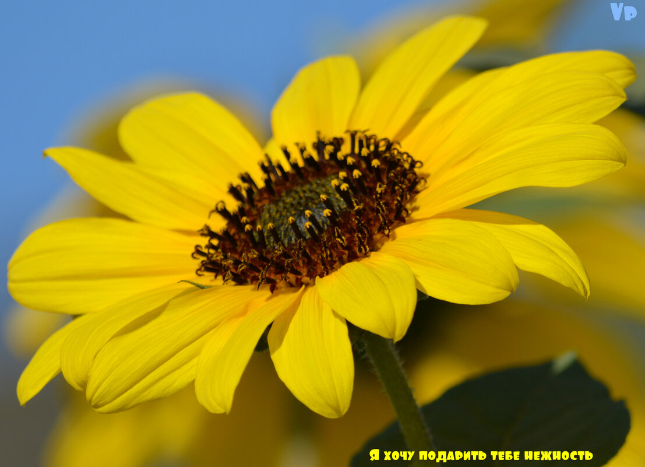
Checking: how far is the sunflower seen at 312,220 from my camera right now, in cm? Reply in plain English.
It's roughly 16.6cm from the lens.
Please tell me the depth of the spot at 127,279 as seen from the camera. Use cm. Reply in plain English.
The depth is 17.1cm.
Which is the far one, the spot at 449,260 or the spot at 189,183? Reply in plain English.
I'd go with the spot at 189,183.
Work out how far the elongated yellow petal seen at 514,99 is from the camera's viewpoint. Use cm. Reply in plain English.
I'd say 15.6cm.
